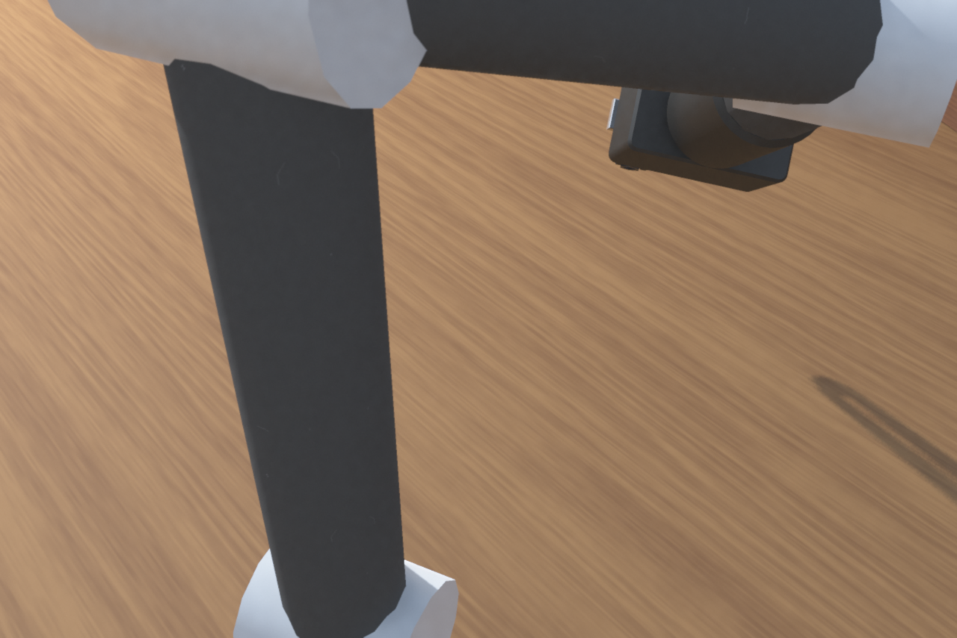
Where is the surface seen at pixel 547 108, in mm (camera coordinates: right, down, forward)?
(71, -216, 975)

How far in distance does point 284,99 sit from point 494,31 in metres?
0.056

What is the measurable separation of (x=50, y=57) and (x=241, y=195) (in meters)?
0.956

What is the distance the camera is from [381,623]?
0.362m

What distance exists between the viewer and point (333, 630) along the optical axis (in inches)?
13.93

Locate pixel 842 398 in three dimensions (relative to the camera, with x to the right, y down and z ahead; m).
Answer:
(0.251, 0.055, 0.656)

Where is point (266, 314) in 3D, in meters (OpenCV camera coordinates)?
(-0.057, -0.001, 0.255)

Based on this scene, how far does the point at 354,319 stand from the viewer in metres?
0.265

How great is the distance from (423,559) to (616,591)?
111 mm

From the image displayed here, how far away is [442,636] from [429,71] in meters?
0.755

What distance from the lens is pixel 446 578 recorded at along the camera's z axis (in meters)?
0.391

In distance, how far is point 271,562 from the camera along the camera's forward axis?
38.1 centimetres

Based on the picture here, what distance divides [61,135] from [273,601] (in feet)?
2.290

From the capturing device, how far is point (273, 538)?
33.2cm

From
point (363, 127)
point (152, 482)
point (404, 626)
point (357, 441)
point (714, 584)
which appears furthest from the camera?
point (152, 482)

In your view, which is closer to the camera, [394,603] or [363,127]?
[363,127]

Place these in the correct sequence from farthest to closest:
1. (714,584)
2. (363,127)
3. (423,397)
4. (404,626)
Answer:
(423,397), (714,584), (404,626), (363,127)

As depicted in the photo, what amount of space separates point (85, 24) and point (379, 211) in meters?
0.085

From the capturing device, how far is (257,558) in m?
0.549

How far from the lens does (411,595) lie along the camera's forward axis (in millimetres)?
370

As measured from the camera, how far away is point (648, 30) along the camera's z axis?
0.844 ft

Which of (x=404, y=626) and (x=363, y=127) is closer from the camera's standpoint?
(x=363, y=127)

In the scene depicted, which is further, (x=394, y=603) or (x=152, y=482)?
(x=152, y=482)
